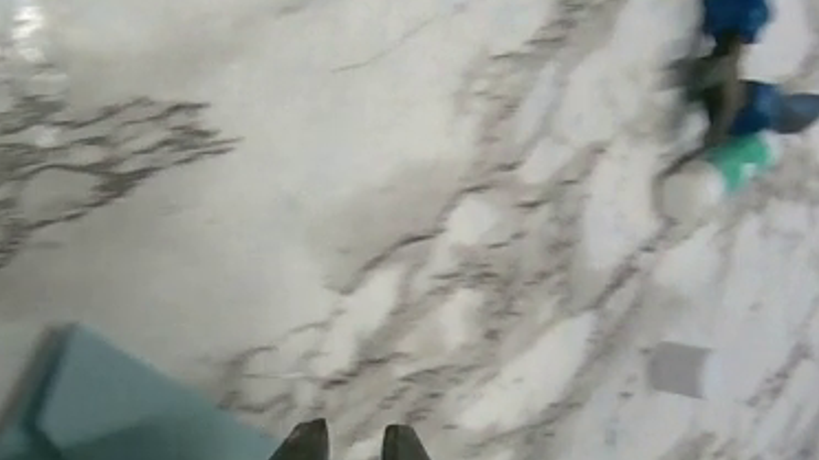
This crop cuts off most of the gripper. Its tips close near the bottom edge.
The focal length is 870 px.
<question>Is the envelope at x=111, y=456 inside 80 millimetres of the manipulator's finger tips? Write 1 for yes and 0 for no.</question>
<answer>1</answer>
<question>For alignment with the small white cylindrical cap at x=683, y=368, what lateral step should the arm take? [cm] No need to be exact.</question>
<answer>I'd say 12 centimetres right.</answer>
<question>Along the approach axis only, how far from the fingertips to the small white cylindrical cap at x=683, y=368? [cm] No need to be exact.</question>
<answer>Approximately 12 centimetres.</answer>
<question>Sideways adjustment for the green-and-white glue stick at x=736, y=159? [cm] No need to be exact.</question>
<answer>Estimate: 14 centimetres right.</answer>
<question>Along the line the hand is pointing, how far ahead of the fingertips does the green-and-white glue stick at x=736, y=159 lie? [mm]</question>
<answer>About 176 millimetres along the axis.</answer>
